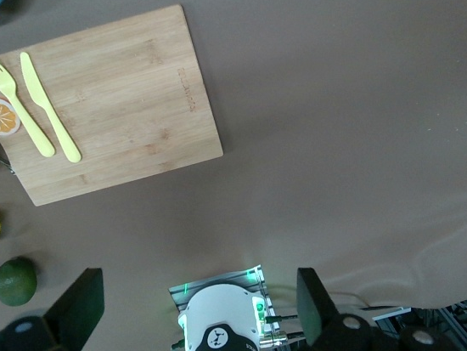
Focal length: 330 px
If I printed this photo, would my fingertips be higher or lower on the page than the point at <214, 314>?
higher
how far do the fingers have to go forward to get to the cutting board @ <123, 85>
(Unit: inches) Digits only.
13.0
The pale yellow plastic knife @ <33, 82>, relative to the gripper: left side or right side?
left
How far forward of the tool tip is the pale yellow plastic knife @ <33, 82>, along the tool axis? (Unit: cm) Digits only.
31.3
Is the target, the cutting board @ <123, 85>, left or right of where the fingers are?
left
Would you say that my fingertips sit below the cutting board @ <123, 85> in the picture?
yes
